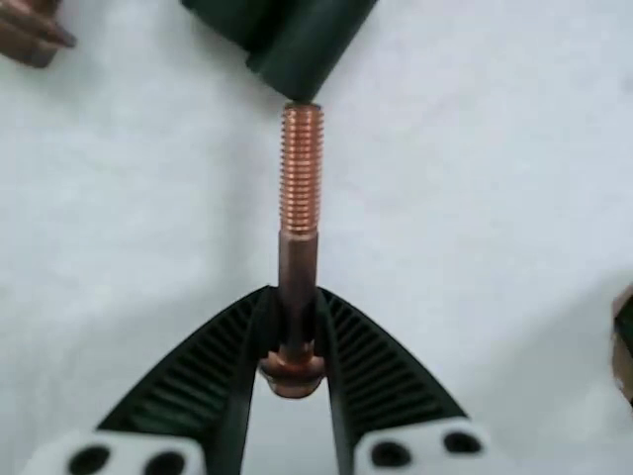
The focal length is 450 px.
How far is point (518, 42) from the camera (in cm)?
13.0
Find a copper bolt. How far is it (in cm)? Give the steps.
Pixel: (293, 370)
Endpoints: (292, 104), (292, 397)
Size in the image = 397 - 104 = 293 px
Real size ≈ 8.0 cm
Distance from the camera = focal length * real size / size in the image = 450 * 8.0 / 293 = 12.3 cm
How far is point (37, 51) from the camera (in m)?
0.09
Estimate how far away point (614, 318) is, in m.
0.18
